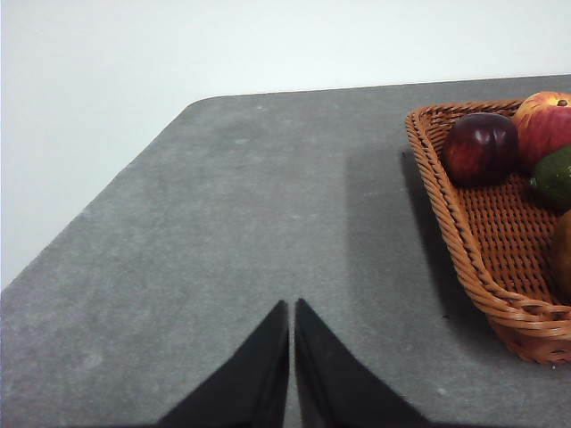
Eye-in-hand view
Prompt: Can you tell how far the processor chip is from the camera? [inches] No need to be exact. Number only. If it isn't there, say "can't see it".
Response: can't see it

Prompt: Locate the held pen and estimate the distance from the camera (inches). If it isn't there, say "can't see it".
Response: can't see it

